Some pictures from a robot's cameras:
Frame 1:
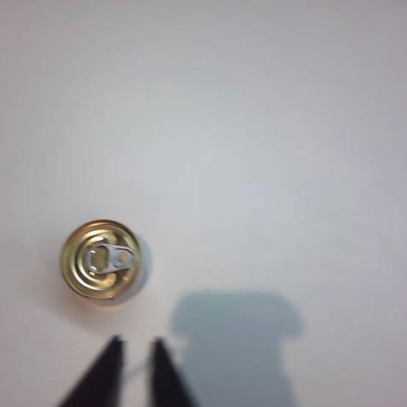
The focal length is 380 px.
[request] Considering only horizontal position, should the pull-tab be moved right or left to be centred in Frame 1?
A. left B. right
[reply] B
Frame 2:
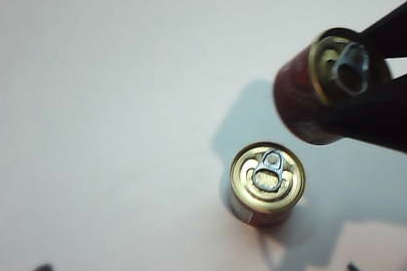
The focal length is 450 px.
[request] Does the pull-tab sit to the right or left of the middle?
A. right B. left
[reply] A
